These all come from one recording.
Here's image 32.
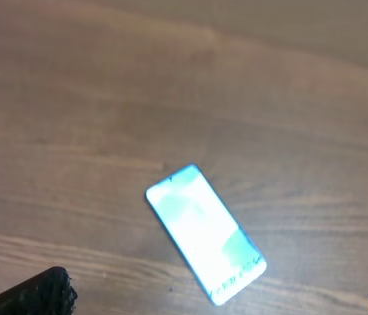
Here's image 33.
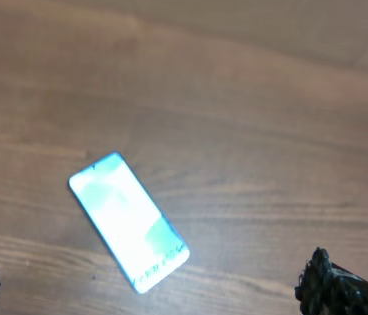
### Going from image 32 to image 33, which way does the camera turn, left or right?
right

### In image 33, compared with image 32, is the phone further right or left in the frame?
left

